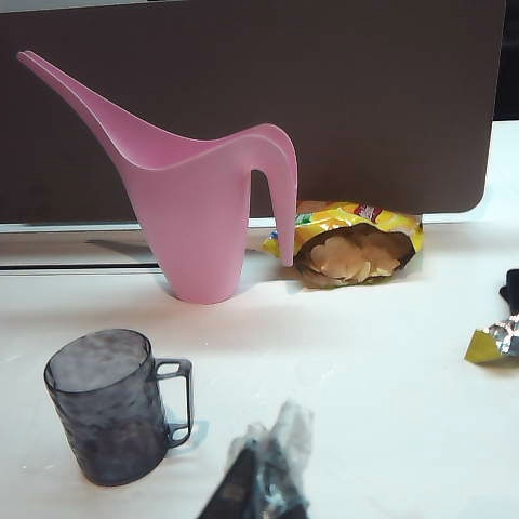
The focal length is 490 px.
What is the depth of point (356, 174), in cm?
77.1
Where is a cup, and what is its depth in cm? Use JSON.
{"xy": [117, 404], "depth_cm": 35.8}
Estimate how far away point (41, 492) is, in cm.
38.8
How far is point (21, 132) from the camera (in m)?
0.787
